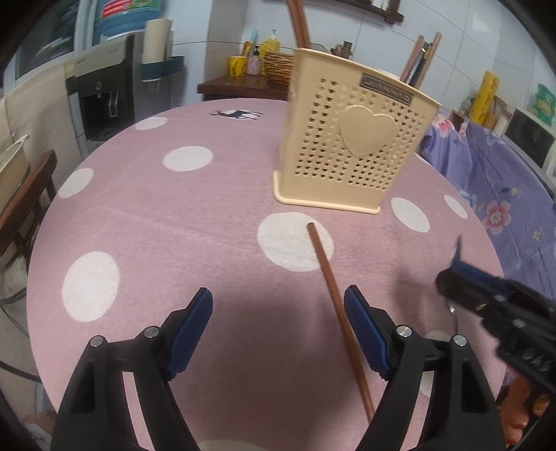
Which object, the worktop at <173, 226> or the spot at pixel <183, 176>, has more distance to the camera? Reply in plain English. Of the two, the worktop at <173, 226> and the spot at pixel <183, 176>, the farther is the spot at pixel <183, 176>.
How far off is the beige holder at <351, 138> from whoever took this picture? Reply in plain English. From the look of it, the beige holder at <351, 138> is 16.5cm from the camera.
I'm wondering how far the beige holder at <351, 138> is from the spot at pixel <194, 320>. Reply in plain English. Taking depth into account, the spot at pixel <194, 320> and the beige holder at <351, 138> are 17.8cm apart.
